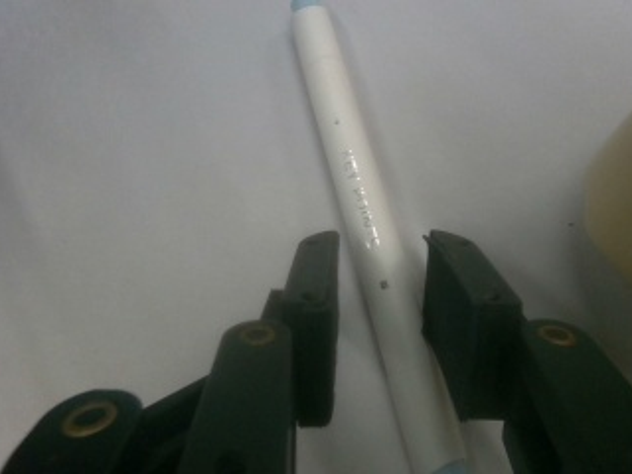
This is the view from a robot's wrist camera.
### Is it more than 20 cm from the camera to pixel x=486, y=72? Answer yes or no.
No.

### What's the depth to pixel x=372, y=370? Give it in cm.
11.2 cm.

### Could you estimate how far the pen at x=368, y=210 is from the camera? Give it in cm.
11.4 cm.

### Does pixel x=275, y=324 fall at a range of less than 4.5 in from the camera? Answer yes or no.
Yes.

